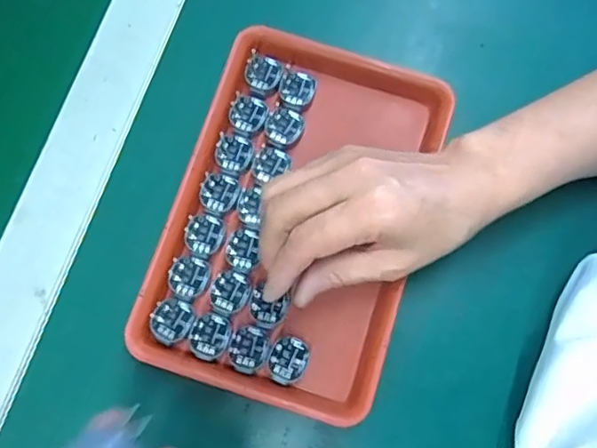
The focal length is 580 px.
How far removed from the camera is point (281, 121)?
0.40 metres

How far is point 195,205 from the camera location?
38.2 cm

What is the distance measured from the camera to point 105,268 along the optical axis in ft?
1.70

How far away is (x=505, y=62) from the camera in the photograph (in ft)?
1.43

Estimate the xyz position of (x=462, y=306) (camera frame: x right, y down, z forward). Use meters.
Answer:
(0.118, 0.059, 0.418)

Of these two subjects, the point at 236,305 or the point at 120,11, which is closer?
the point at 236,305

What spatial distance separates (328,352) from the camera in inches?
14.75

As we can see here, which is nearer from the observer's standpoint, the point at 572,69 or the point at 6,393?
the point at 6,393

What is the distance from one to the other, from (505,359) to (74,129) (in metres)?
0.34

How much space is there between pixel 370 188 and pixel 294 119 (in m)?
0.13

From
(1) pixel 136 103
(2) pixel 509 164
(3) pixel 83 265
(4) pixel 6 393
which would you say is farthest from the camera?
(3) pixel 83 265

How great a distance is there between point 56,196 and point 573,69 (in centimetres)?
39.3

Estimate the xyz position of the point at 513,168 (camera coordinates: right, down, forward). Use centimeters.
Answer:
(12.3, -3.2, 33.3)

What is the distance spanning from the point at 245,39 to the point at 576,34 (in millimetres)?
256

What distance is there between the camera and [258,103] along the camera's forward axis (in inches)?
15.98

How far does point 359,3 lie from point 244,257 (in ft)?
0.70

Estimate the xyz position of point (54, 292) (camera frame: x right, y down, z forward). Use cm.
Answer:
(-16.2, 4.5, 38.6)

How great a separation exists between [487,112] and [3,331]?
14.72 inches

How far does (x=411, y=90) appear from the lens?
40.8 cm

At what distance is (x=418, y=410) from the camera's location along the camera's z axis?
41.4 cm

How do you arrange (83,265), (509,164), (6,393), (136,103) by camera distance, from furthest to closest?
(83,265), (136,103), (6,393), (509,164)

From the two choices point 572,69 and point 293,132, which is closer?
point 293,132

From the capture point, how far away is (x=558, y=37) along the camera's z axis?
45.0 centimetres
